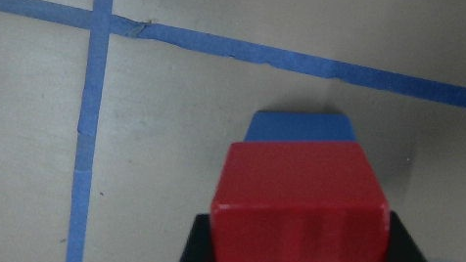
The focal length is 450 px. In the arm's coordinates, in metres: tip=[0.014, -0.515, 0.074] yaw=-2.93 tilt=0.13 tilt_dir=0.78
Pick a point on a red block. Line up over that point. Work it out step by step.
Red block: at (301, 209)
Where the gripper would land: (294, 240)
Gap right in the image ≈ 0.003 m
Gap up in the image ≈ 0.026 m
Image right, in the arm's axes = (cos(yaw), sin(yaw)) = (cos(-2.93), sin(-2.93)) = (-0.978, -0.210)
Image up, in the arm's axes = (-sin(yaw), cos(yaw)) = (0.210, -0.978)
Move = gap right × image right + gap up × image up = 0.003 × (-0.978, -0.210) + 0.026 × (0.210, -0.978) = (0.003, -0.026) m
New position = tip + move = (0.014, -0.515) + (0.003, -0.026) = (0.017, -0.541) m
Distance to move = √(0.003² + (-0.026)²) = 0.026 m
Lined up to begin with (within 0.02 m)? 0.026 ≥ 0.02, so no
